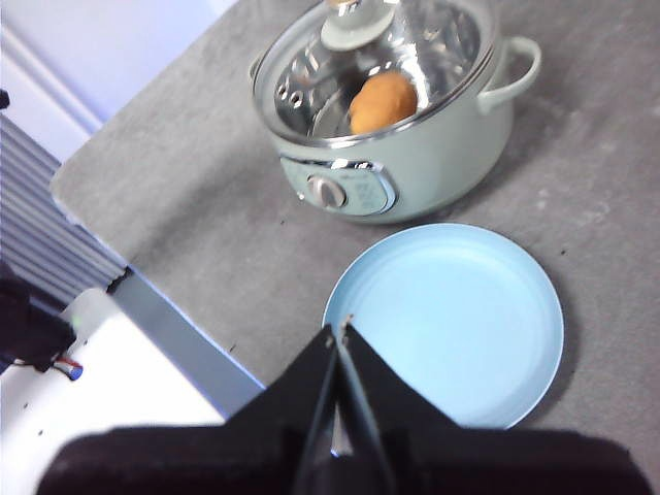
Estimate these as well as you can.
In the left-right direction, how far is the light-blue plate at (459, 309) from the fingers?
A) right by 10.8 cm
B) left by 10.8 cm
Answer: A) right by 10.8 cm
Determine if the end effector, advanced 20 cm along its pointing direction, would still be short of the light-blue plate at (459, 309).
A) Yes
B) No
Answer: A) Yes
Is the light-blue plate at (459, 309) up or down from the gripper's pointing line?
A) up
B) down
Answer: B) down
